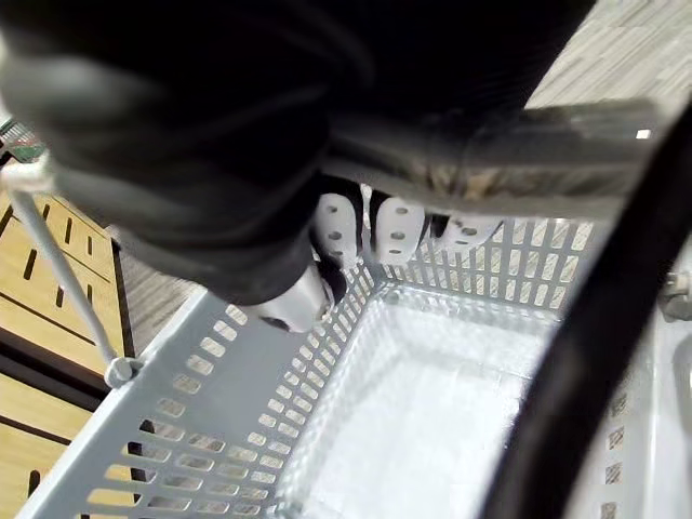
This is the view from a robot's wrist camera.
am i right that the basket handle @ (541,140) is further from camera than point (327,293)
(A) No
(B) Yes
A
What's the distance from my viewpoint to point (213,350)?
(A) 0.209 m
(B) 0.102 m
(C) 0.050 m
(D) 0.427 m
A
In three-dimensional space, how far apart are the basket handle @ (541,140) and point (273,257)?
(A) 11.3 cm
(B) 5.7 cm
B
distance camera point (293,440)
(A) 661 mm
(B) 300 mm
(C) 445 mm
B
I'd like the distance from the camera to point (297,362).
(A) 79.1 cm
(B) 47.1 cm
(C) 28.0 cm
C
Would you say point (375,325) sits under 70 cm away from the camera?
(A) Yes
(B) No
A
